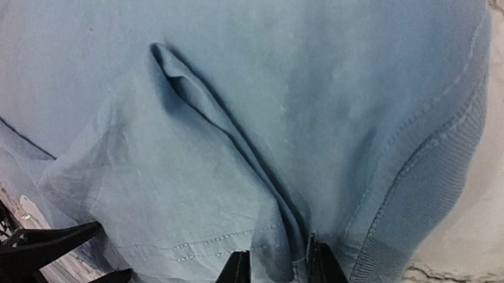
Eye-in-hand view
the royal blue pleated cloth garment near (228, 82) horizontal offset from tool tip	Left 0.6 inches
the royal blue pleated cloth garment vertical offset from gripper line, tool frame	Up 2.1 inches
approach-axis distance from fingertips to the royal blue pleated cloth garment	1.4 inches
